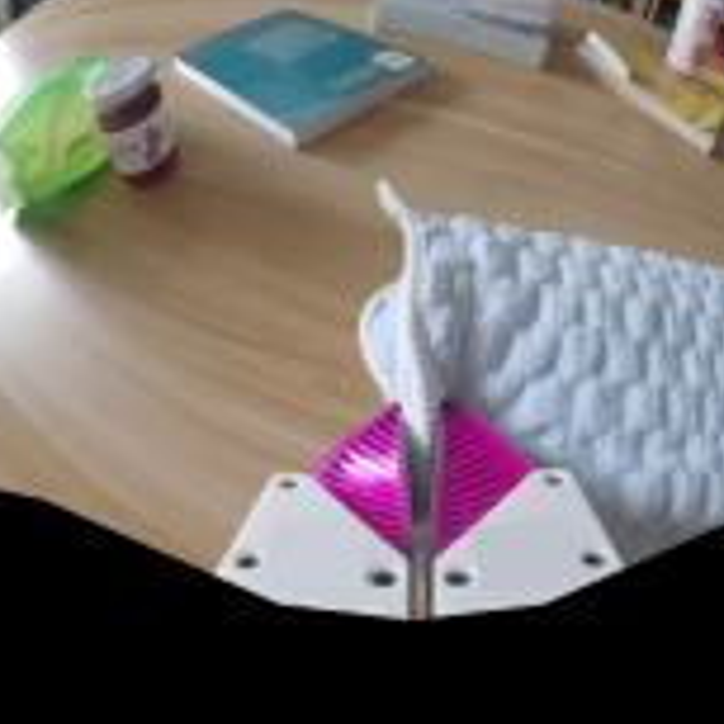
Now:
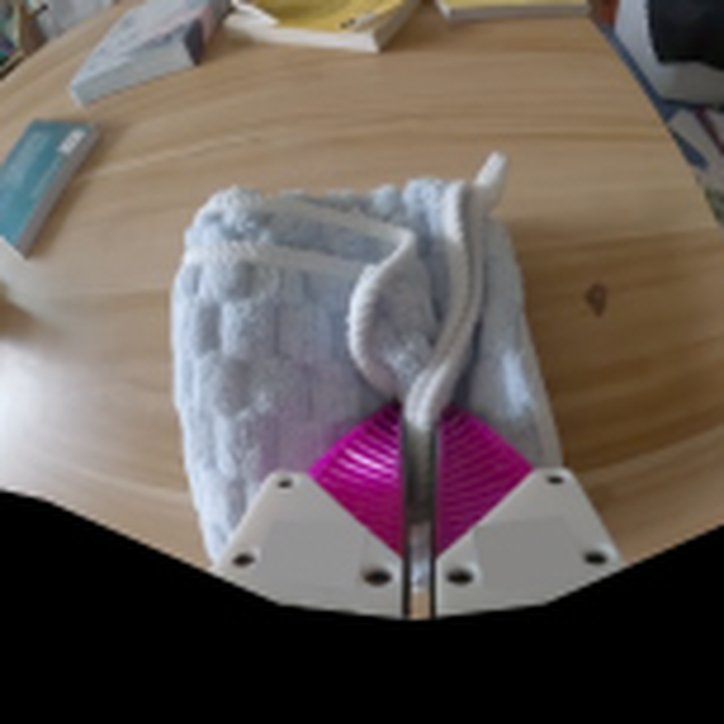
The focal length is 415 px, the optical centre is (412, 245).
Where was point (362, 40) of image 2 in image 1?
[701, 139]
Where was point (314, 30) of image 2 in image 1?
[665, 108]
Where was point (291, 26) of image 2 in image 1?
[643, 91]
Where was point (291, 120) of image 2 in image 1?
[668, 180]
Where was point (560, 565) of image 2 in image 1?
on the gripper
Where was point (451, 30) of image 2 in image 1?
out of view
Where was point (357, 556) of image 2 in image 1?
on the gripper
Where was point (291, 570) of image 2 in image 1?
on the gripper
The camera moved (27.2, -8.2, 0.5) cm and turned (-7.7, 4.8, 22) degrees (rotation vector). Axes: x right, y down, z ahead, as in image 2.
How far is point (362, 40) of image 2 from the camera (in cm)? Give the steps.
Same point in image 1: (701, 139)
Lens distortion: too large to triangulate
Depth ≈ 37.0 cm
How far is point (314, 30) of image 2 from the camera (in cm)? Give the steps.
Same point in image 1: (665, 108)
Lens distortion: too large to triangulate
Depth ≈ 37.7 cm
